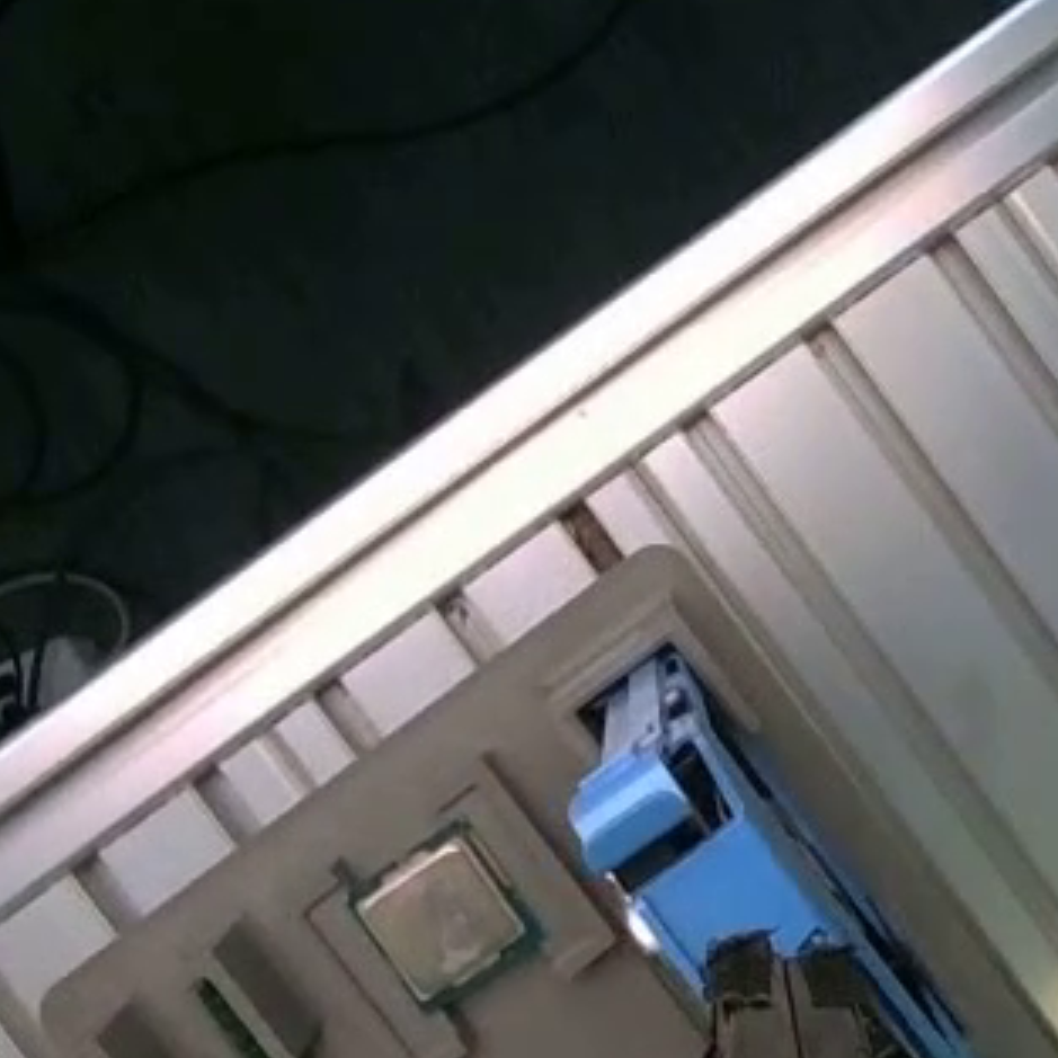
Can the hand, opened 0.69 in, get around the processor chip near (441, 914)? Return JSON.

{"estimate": false}

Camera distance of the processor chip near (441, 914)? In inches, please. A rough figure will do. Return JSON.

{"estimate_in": 13}

